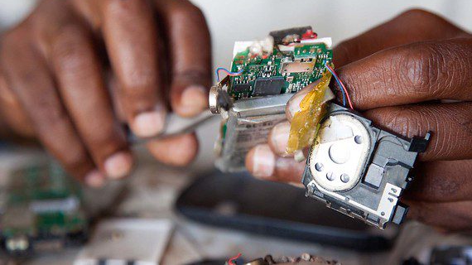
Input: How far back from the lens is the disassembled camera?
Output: 8.7 inches
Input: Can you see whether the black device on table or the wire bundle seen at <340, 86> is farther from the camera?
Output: the black device on table
